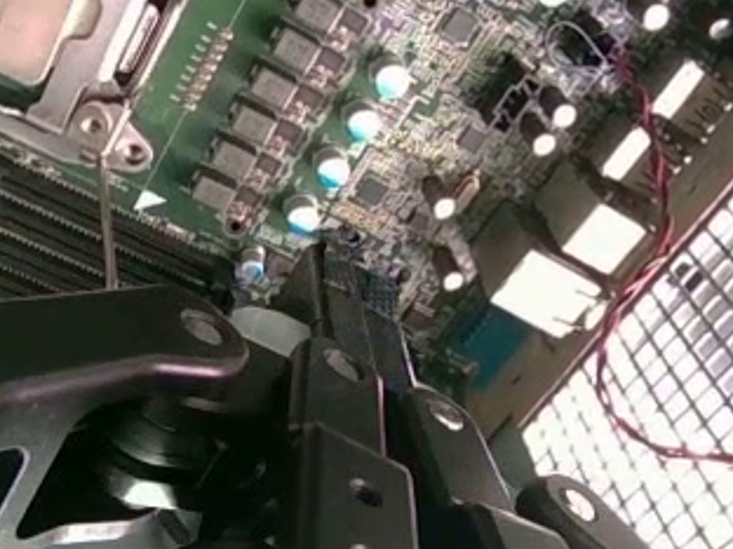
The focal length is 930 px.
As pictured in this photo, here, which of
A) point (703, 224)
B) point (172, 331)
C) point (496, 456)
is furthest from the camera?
point (496, 456)

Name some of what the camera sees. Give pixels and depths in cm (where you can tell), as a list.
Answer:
- cpu cover (149,24): 21.3 cm
- thin wire lever (104,212)

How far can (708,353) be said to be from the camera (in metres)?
0.200

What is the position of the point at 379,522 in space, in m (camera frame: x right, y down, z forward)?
(0.001, 0.024, 0.090)

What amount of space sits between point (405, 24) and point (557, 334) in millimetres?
84

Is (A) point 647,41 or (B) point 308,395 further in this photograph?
(A) point 647,41

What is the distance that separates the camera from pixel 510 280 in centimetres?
23.1

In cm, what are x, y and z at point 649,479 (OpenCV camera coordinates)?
(5.9, 4.3, 19.8)

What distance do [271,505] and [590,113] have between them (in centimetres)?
17.0

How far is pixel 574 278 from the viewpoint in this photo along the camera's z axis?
0.758 ft

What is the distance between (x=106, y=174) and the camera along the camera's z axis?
0.228 m

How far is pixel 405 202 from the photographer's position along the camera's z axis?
0.249 meters

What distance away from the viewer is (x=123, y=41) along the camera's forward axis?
211 mm

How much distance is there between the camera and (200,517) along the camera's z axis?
0.379ft

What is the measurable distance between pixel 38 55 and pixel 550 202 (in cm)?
12.9

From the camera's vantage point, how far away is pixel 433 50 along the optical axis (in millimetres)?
230

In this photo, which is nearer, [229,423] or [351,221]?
[229,423]

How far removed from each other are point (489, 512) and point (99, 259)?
0.169 meters
